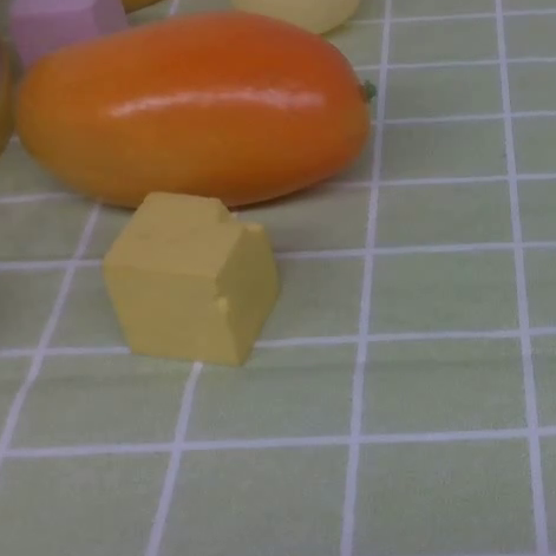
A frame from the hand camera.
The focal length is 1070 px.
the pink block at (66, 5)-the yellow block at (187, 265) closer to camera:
The yellow block.
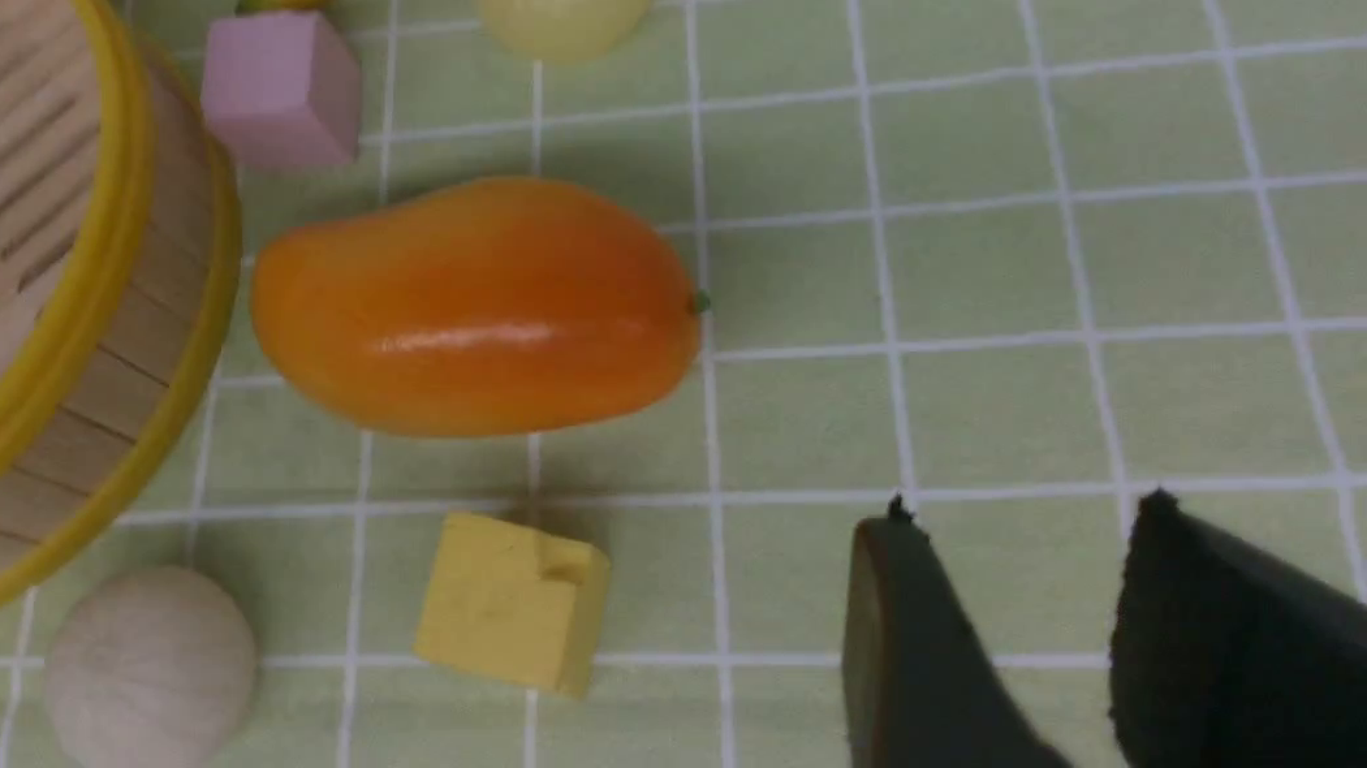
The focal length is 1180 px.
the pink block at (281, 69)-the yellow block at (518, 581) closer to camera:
The yellow block.
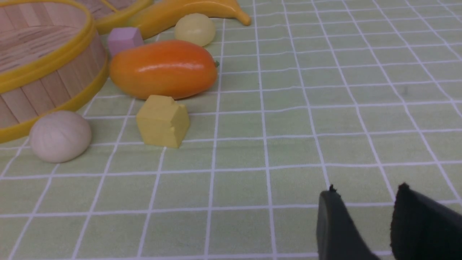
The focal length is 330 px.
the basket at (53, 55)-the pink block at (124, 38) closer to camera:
The basket.
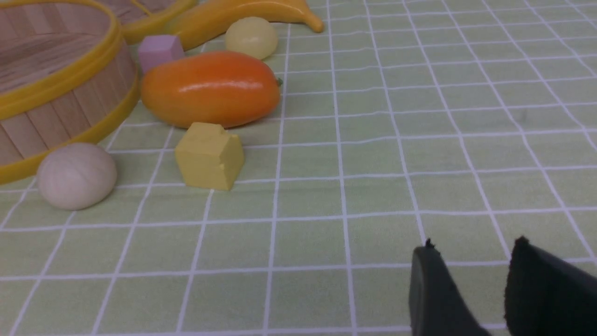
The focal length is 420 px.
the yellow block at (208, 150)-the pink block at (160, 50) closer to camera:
The yellow block.
